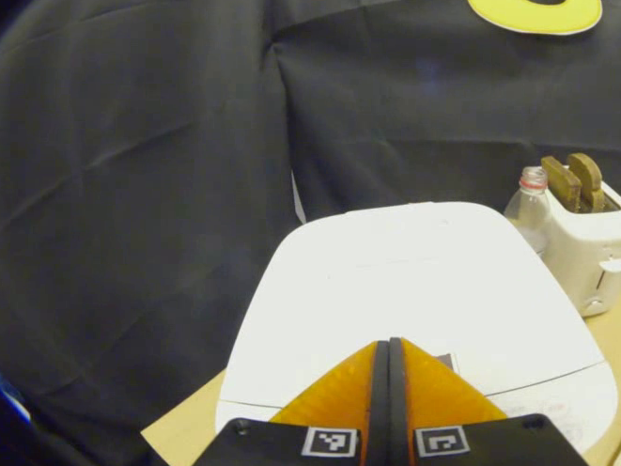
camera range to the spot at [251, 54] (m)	0.67
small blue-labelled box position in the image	Small blue-labelled box not visible
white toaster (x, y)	[595, 249]
